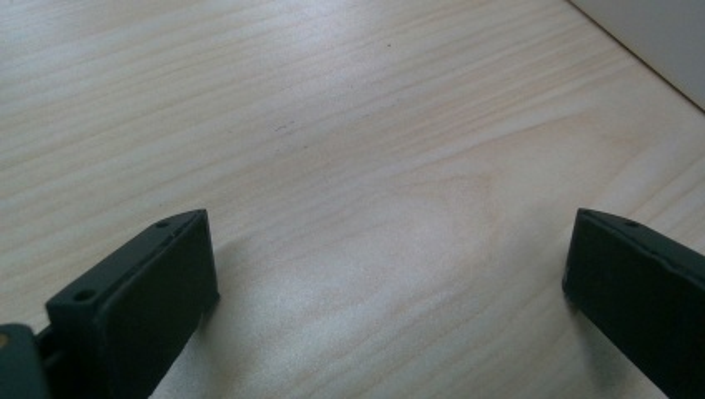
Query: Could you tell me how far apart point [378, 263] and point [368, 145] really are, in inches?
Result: 1.5 inches.
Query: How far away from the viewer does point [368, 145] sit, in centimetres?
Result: 11.6 centimetres.
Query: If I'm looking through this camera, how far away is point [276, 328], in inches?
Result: 3.6 inches.
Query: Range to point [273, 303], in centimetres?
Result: 9.5 centimetres.
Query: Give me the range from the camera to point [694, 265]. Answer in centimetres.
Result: 6.0 centimetres.
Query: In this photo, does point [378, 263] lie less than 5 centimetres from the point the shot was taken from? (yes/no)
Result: No.
